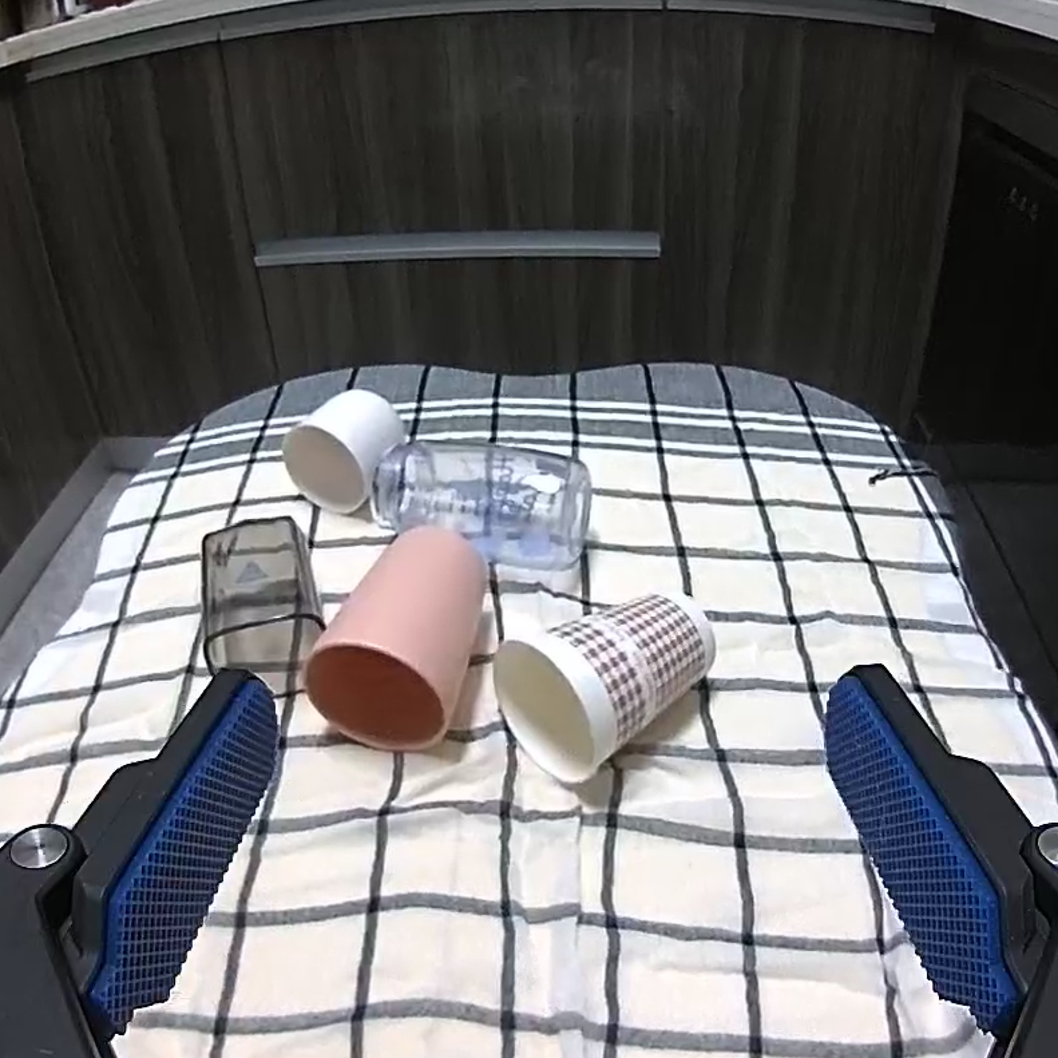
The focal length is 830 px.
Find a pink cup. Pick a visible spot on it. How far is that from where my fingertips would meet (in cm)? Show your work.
Where the fingertips would meet: at (556, 687), depth ≈ 12.9 cm
Pink cup: at (385, 670), depth ≈ 38.6 cm
Ahead = object depth − fingertip depth = 38.6 − 12.9 = 25.7 cm
Right of the fingertips ≈ -8.0 cm
Down from the fingertips ≈ 6.6 cm
Straight-line distance = √(ahead² + right² + down²) = √(25.7² + (-8.0)² + 6.6²) = 27.7 cm
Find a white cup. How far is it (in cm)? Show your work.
Position in the image: (333, 452)
Edge pixels: (310, 499), (372, 392)
Size in the image = √((372 − 310)² + (499 − 392)²) = 124 px
Actual size ≈ 8.4 cm
Distance from the camera = focal length × actual size / size in the image = 830 × 8.4 / 124 = 56.2 cm
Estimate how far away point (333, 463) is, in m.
0.529
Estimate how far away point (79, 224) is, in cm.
112.4
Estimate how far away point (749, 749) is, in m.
0.385
